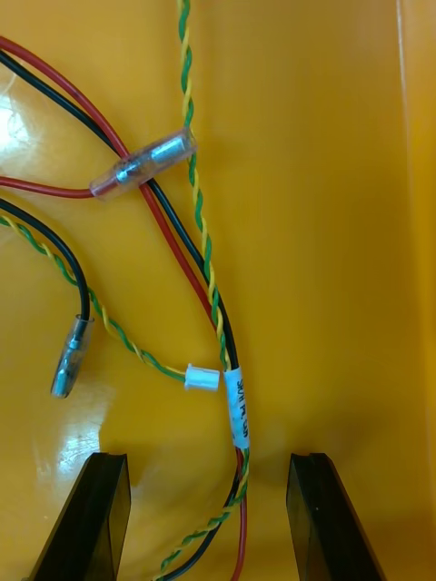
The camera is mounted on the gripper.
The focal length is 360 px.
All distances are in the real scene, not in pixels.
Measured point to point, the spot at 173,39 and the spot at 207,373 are 7.4 centimetres apart.
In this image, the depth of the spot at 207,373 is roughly 9.0 centimetres.
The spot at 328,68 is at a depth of 7.3 centimetres.
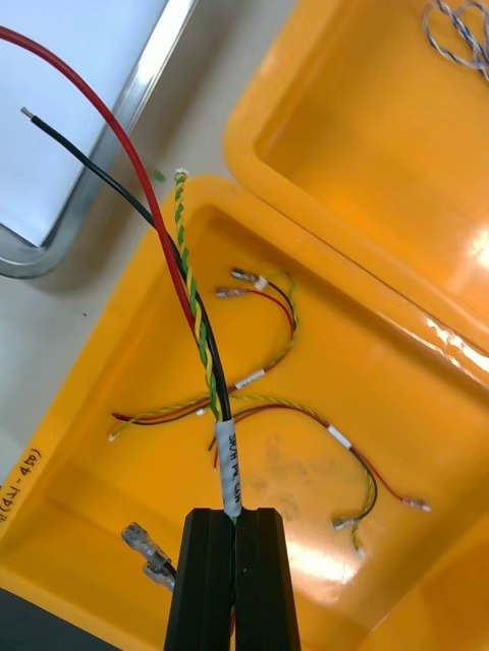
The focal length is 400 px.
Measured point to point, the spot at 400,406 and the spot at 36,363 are 27.4 centimetres apart.
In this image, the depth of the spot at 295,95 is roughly 24.6 centimetres.
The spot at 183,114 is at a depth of 25.5 centimetres.
